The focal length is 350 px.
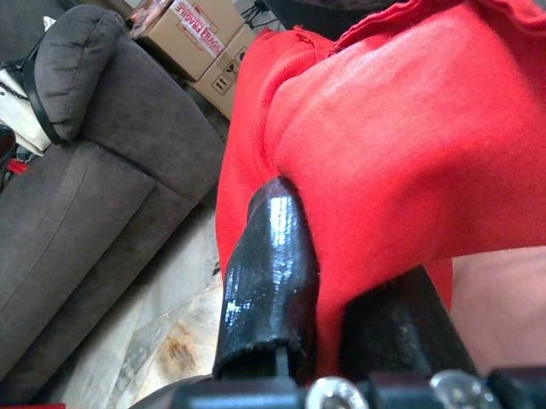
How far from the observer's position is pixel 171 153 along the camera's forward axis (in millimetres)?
859

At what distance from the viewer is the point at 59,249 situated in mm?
822

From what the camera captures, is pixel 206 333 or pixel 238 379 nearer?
pixel 238 379

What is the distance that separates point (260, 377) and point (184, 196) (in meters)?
0.89

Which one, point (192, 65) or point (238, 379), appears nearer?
point (238, 379)

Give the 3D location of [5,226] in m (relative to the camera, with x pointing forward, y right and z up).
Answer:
(0.815, -0.633, -0.069)

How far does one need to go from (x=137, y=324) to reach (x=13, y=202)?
0.46 m

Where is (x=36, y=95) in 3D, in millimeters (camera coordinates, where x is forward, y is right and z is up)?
(701, -481, 209)

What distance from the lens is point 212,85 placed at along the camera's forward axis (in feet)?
3.32

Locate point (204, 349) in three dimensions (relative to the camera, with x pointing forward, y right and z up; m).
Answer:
(0.808, -0.160, -0.360)

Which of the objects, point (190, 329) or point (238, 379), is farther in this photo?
point (190, 329)

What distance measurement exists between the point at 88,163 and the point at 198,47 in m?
0.44

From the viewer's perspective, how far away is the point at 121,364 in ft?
3.18

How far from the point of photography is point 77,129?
750mm

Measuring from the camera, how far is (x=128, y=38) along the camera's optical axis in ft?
2.48

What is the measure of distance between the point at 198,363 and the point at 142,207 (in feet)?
1.34

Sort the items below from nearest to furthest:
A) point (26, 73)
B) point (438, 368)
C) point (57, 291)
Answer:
point (438, 368)
point (26, 73)
point (57, 291)

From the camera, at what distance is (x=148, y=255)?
96.2 cm

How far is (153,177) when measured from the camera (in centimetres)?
87.0

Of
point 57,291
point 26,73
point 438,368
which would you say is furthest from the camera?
point 57,291

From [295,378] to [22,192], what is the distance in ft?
3.18

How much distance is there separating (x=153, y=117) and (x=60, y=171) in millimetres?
247

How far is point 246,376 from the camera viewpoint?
0.217 ft
